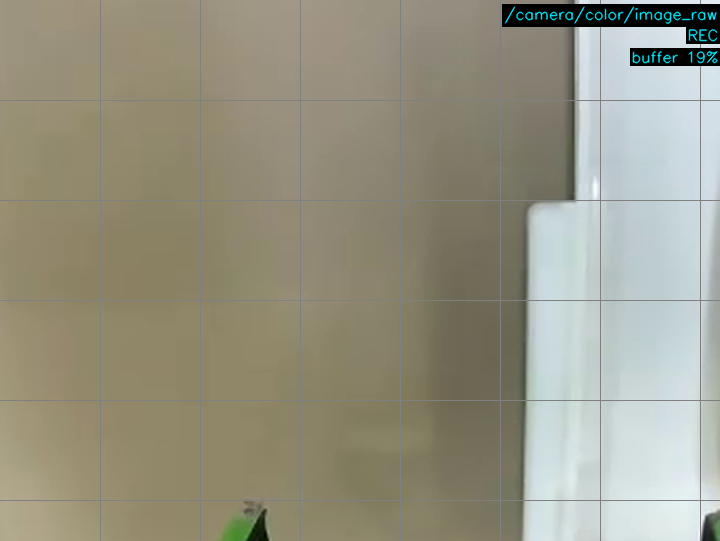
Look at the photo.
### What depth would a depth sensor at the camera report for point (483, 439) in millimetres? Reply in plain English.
Looks like 293 mm.

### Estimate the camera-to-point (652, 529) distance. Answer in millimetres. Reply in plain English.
Somewhere near 284 mm.

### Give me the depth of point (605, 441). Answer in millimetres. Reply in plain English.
The depth is 277 mm.

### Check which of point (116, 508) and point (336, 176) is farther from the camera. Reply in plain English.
I think point (116, 508).

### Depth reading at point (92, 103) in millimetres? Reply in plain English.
Roughly 277 mm.

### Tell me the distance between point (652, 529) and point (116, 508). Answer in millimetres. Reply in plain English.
I get 227 mm.

